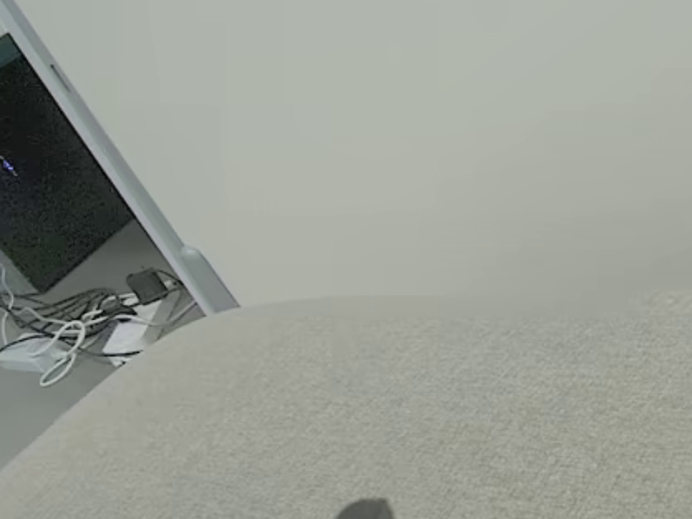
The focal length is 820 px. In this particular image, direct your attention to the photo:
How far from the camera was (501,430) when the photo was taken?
36.4 centimetres

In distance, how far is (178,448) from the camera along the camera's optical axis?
0.52 metres

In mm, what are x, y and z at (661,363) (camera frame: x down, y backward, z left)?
(46, -355, -143)

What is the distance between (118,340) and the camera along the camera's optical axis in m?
1.68

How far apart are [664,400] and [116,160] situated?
1.01m

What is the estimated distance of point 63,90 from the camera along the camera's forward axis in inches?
46.60

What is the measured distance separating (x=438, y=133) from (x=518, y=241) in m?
0.14

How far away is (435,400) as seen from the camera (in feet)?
1.37

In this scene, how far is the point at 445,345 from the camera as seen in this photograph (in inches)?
18.28

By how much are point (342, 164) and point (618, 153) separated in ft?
1.09

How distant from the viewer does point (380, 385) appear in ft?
1.51

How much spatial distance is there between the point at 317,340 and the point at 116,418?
157 millimetres

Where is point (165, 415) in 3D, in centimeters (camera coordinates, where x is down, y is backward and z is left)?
(10.3, -56.8, 11.5)

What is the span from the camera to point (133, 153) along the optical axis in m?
1.17

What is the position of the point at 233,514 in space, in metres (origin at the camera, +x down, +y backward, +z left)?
(0.127, -0.418, 0.056)

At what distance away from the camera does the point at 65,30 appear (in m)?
1.09
